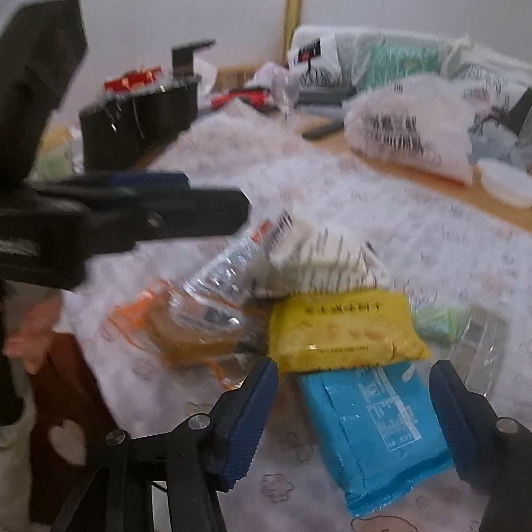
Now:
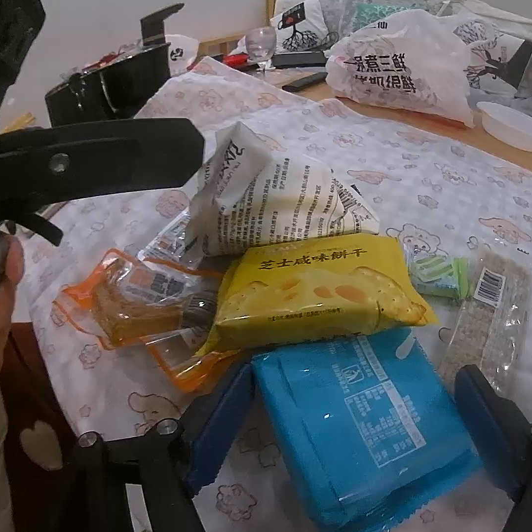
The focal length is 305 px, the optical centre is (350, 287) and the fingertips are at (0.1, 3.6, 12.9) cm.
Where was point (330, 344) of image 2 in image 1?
[357, 370]
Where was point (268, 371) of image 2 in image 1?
[314, 387]
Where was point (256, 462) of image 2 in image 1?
[294, 457]
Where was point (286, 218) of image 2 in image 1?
[323, 275]
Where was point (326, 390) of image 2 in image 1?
[354, 400]
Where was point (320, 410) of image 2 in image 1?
[351, 412]
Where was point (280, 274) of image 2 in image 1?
[321, 319]
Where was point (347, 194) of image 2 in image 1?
[369, 257]
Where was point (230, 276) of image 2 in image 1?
[278, 316]
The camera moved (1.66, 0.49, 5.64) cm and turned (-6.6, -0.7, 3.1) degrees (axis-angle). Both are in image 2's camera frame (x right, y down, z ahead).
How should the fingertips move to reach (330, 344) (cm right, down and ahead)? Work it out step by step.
In image 1: (357, 370)
Lens distortion: small
With the camera's turn undone = (357, 370) rotated by (6.6, 0.7, -3.1) degrees = (364, 333)
Parallax in x = 364 - 330 = 34 px
Pixels from centre = 364 - 350 = 14 px
Depth = (focal length * move right - pixels from centre * move ahead) / parallax = (305 * 1.66 - 14 * 5.64) / 34 = (506.3 - 78.96) / 34 = 427.34 / 34 = 12.6 cm
Right of the camera = (x - centre x) * depth / focal length = (330 - 350) * 12.6 / 305 = -0.8 cm
Down from the camera = (y - centre y) * depth / focal length = (344 - 287) * 12.6 / 305 = 2.4 cm
From the fingertips = (right, down, depth) - fingertips = (-0.8, 2.4, 12.6) - (0.1, 3.6, 12.9) = (-0.9, -1.2, -0.3) cm
Between the fingers? maybe
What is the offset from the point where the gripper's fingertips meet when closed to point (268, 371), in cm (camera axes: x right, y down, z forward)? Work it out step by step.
In image 1: (314, 387)
Lens distortion: small
With the camera's turn undone = (314, 387) rotated by (6.6, 0.7, -3.1) degrees = (323, 351)
Parallax in x = 323 - 268 = 55 px
Pixels from centre = 323 - 350 = -27 px
Depth = (focal length * move right - pixels from centre * move ahead) / parallax = (305 * 1.66 - (-27) * 5.64) / 55 = (506.3 - (-152.28)) / 55 = 658.58 / 55 = 12.0 cm
Right of the camera ≈ -3.4 cm
Down from the camera ≈ 3.5 cm
From the fingertips = (right, down, depth) - fingertips = (-3.4, 3.5, 12.0) - (0.1, 3.6, 12.9) = (-3.5, -0.1, -0.9) cm
Between the fingers? maybe
